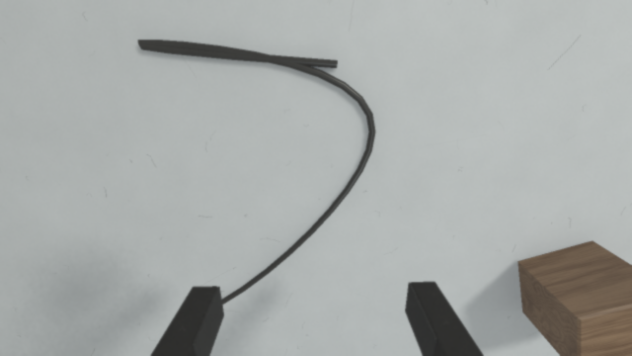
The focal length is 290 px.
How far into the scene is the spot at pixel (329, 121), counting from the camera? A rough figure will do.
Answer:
Approximately 163 mm
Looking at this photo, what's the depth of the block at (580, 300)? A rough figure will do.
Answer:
Approximately 164 mm
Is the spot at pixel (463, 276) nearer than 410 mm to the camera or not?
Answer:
Yes
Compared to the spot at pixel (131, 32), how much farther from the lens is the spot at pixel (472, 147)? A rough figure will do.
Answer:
Approximately 26 mm
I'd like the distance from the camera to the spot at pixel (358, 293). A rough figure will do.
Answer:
Approximately 210 mm
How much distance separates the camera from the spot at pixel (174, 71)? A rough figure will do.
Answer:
Approximately 152 mm
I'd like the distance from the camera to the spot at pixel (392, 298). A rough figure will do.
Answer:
Approximately 213 mm
